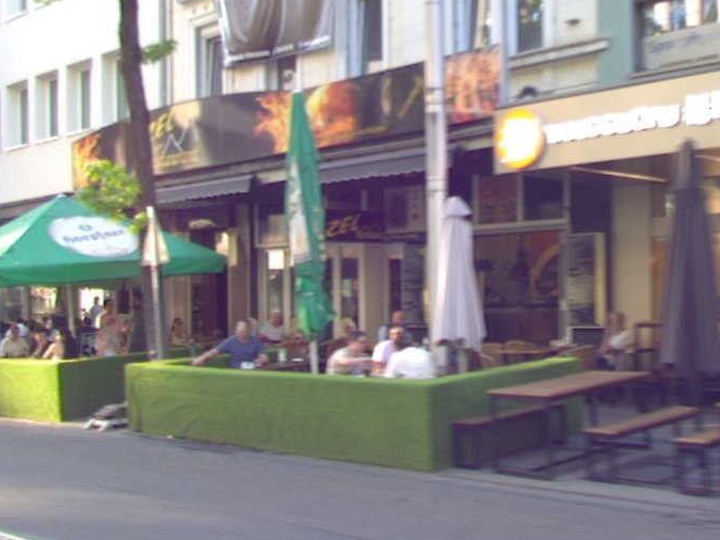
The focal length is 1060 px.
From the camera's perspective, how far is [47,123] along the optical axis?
27.8 meters

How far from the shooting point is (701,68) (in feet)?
44.1

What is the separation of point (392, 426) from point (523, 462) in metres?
1.30

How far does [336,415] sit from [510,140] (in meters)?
4.16

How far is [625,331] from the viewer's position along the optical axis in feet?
45.6

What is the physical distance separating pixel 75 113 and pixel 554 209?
1506 centimetres

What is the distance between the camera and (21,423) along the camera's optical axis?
1593cm

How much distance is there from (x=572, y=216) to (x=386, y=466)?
20.0 feet

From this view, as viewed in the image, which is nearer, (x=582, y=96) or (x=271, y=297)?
(x=582, y=96)

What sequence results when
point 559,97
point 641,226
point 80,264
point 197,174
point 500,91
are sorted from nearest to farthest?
point 559,97 < point 500,91 < point 641,226 < point 80,264 < point 197,174

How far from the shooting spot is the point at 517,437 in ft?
34.9

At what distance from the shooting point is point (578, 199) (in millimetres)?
14998

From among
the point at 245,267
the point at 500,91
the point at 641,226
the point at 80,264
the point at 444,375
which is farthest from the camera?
the point at 245,267

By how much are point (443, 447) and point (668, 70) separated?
260 inches

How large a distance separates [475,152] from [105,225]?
7212 millimetres

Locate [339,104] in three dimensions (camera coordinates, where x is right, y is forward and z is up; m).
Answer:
(-0.27, 15.59, 2.33)

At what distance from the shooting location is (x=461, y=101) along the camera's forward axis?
13.8 meters

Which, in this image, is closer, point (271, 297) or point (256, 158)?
point (256, 158)

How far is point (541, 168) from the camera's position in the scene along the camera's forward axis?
1262cm

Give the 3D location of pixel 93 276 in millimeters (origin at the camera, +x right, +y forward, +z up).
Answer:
(-4101, 16981, -113)

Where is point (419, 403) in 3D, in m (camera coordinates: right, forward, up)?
(0.57, 9.92, -1.22)

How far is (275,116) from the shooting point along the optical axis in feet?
54.8

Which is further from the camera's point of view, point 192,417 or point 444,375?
point 192,417
